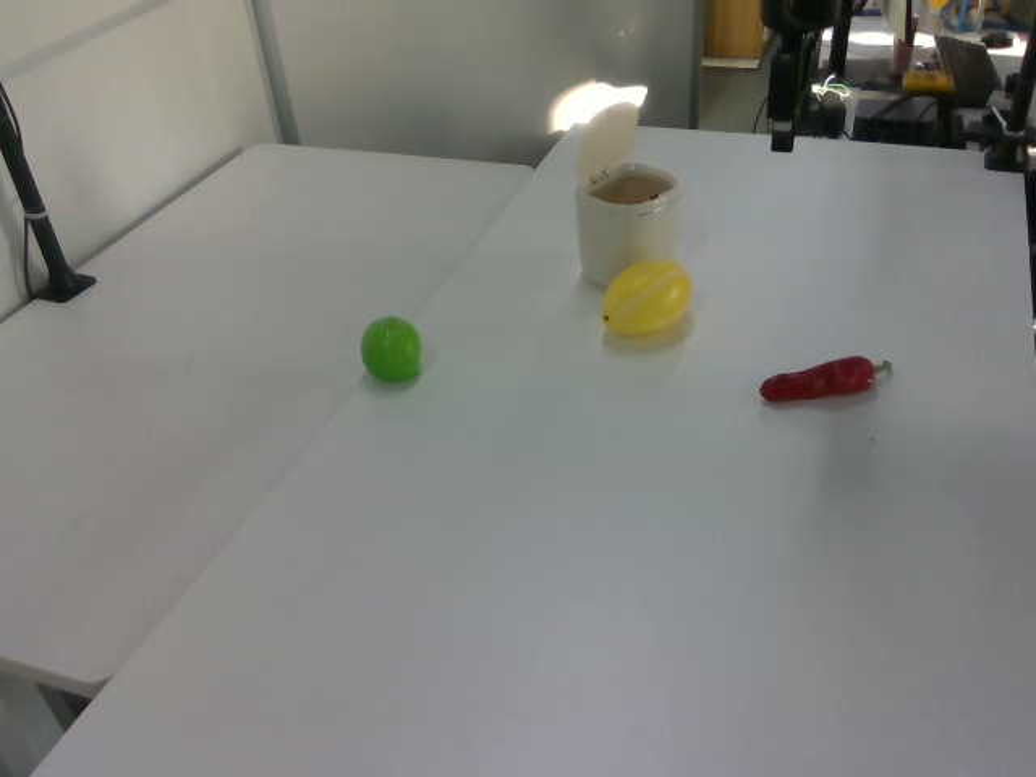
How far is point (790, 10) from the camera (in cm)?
92.2
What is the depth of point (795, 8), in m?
0.92
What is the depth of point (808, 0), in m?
0.91
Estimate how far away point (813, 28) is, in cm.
92.8
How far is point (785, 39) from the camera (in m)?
0.94
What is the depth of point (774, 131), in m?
0.99
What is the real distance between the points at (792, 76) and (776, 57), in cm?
2.4
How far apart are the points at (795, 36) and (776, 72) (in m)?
0.04
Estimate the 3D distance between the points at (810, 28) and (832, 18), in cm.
2.4
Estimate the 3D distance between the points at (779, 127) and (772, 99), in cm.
4.0
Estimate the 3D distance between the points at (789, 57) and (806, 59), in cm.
4.5
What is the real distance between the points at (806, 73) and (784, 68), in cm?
4.4
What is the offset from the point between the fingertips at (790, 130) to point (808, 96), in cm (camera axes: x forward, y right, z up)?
1.5, 2.3, 4.0
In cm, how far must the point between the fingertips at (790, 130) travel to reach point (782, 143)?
5.5
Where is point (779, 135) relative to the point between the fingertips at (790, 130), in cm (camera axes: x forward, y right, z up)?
-5.1, -2.5, -1.8
